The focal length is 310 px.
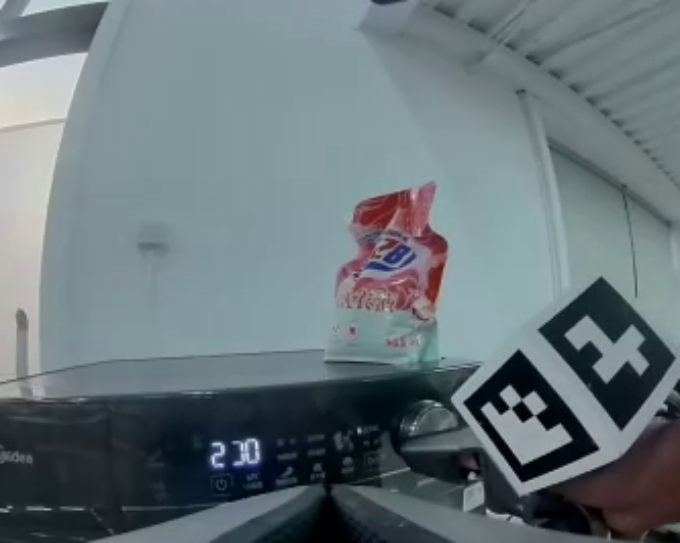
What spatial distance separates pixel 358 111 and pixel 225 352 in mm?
1165

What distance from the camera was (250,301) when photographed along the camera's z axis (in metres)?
1.022

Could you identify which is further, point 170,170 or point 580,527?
point 170,170

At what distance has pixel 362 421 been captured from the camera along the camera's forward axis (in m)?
0.252

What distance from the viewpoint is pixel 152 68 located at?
108.4 cm

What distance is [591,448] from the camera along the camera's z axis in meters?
0.086

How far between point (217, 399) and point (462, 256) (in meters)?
1.378

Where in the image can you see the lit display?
[239,456]

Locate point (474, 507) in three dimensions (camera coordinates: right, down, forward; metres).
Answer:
(0.163, 0.266, 0.277)

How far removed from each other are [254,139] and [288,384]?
3.726 ft

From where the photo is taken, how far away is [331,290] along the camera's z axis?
3.720 ft

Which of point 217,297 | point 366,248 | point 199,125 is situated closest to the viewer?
point 366,248

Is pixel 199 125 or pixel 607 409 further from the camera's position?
pixel 199 125

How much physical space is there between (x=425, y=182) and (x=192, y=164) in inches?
38.59

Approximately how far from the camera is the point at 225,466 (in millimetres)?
203

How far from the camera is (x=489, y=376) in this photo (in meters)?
0.127

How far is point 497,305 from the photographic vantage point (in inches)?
56.96

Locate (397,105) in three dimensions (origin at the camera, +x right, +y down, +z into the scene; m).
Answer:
(0.277, -0.816, 1.464)
